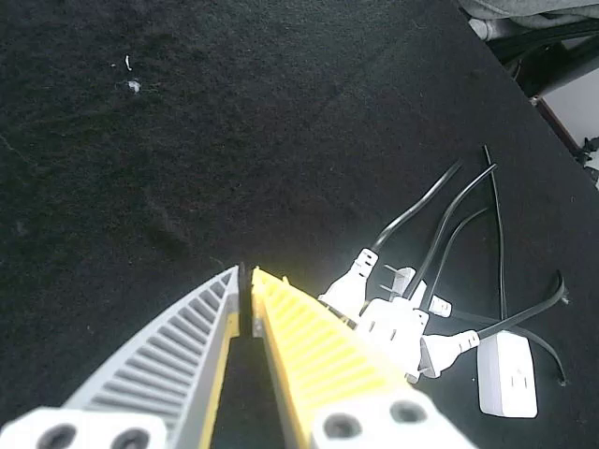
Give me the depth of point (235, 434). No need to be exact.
191 millimetres
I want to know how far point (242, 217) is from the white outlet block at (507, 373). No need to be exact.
181 millimetres
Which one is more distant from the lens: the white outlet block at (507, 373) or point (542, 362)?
point (542, 362)
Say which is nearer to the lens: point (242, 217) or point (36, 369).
point (36, 369)
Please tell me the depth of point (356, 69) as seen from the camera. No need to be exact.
275 millimetres
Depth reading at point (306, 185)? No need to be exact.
238 millimetres
